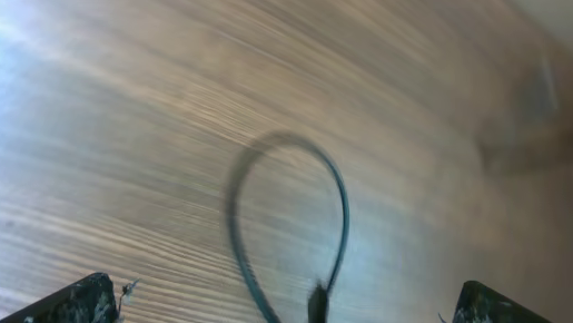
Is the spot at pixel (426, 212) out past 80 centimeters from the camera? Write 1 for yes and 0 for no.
0
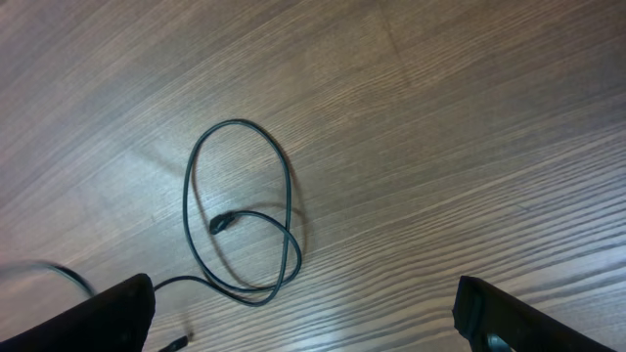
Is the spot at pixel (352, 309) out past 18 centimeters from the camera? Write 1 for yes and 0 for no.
1
